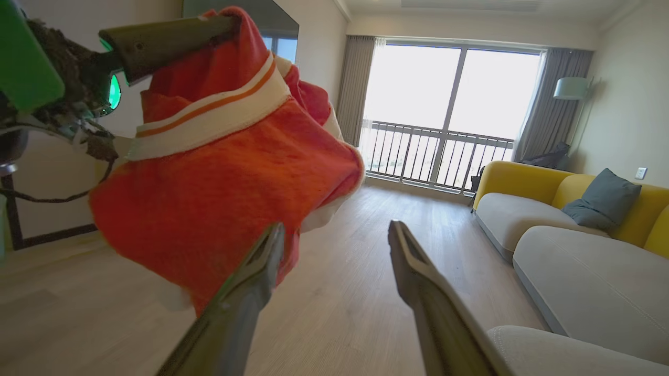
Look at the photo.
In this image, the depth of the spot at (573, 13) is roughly 8.0 ft.
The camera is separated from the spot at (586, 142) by 7.8 ft.
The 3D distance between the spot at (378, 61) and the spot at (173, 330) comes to 11.9 ft.
